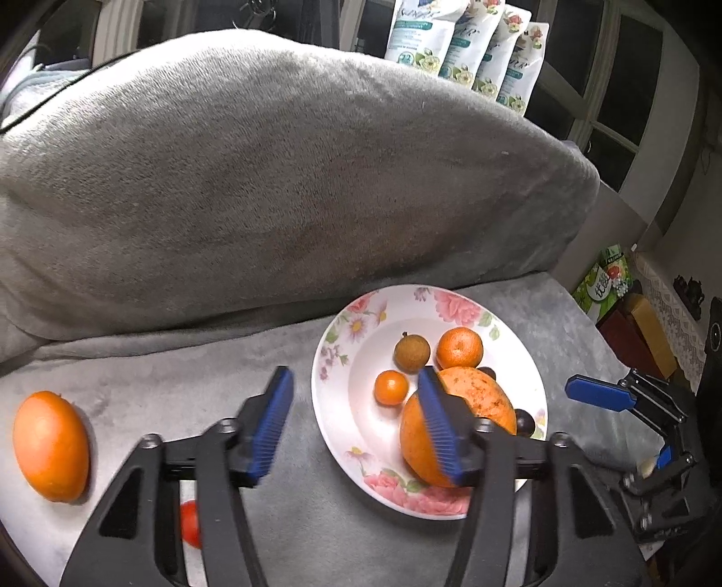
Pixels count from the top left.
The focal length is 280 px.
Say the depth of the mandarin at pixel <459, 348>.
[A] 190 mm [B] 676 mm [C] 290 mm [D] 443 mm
[A] 190 mm
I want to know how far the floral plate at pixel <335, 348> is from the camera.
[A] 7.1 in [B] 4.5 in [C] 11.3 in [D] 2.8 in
[A] 7.1 in
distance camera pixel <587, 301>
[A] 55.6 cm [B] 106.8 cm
[A] 55.6 cm
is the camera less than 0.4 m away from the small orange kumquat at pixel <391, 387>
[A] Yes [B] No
[A] Yes
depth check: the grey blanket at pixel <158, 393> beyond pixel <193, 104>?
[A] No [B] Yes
[B] Yes
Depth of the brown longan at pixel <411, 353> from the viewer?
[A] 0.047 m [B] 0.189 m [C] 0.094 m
[B] 0.189 m
